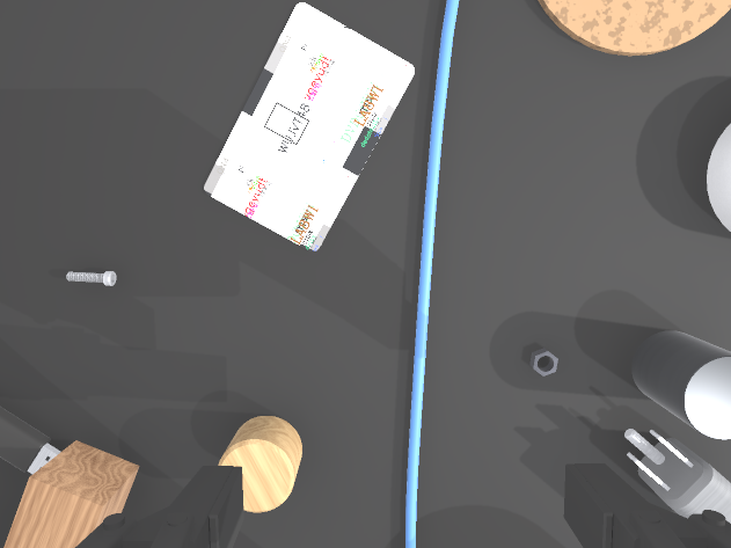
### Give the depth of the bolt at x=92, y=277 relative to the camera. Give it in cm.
About 20.9 centimetres.

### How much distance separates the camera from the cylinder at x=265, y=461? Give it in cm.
About 19.7 centimetres.

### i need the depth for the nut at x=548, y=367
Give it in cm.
About 21.3 centimetres.

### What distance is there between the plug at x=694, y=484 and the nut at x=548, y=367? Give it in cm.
About 6.5 centimetres.

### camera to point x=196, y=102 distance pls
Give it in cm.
About 20.3 centimetres.

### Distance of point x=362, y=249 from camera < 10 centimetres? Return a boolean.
False

